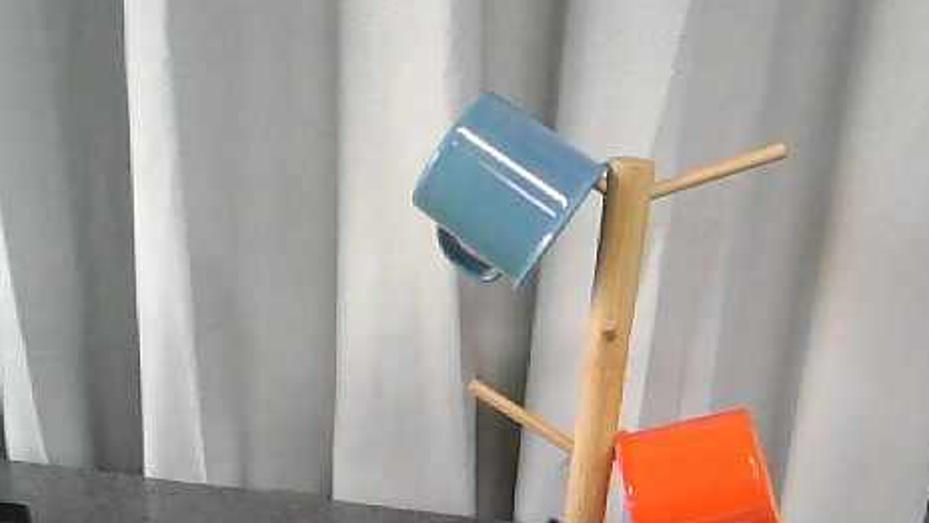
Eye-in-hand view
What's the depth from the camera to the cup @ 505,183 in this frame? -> 44.2 cm
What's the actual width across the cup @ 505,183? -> 6.7 cm
